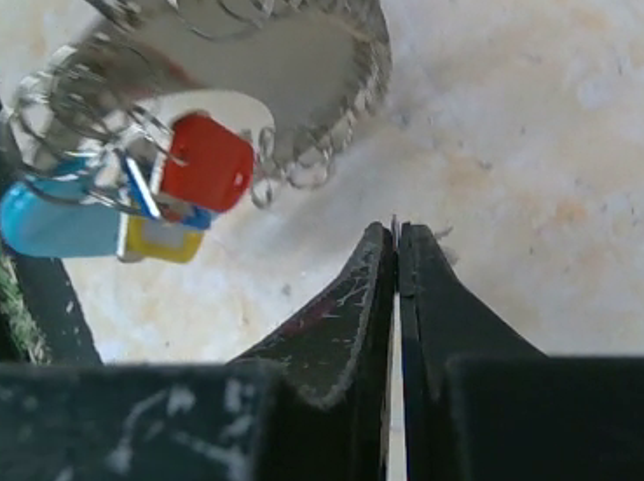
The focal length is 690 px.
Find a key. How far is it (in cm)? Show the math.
Location: (205, 173)
Edges: (193, 203), (222, 127)
Apparent span = sqrt((222 - 193)^2 + (203 - 127)^2) = 81 px
Real span ≈ 2.2 cm
Depth = focal length * real span / apparent span = 690 * 2.2 / 81 = 18.7 cm
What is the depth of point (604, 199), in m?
0.292
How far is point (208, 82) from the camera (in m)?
0.171
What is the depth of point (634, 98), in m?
0.301
